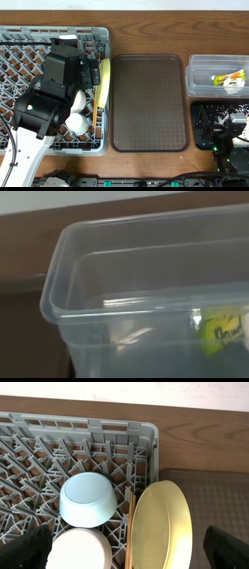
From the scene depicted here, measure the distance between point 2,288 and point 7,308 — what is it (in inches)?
1.69

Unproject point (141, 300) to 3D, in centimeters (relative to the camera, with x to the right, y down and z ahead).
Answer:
(1.7, 1.6, 36.3)

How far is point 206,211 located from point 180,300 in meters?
0.099

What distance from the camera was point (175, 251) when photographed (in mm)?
328

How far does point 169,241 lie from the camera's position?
322mm

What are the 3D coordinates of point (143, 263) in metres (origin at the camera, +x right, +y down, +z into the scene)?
(0.018, -0.021, 0.338)

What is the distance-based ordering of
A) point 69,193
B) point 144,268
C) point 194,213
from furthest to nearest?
point 69,193 → point 144,268 → point 194,213

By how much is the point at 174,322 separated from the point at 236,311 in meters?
0.037

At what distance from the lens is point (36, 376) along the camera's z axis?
302 millimetres

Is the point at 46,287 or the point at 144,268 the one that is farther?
the point at 144,268

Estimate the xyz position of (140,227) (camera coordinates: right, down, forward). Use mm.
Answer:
(14, -53, 311)

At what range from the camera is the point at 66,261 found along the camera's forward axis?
10.77 inches

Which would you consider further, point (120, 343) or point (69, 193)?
point (69, 193)

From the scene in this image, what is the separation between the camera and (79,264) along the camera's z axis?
311 millimetres

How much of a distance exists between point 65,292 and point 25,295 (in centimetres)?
15.6

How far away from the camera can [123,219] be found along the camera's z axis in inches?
12.16

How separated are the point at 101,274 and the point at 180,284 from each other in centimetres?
8.4

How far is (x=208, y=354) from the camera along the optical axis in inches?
9.50

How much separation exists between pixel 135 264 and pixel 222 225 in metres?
0.089

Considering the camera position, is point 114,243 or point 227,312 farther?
point 114,243

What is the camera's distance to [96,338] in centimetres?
22.6

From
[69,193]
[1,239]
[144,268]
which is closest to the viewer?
[144,268]

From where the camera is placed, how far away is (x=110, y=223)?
308 mm
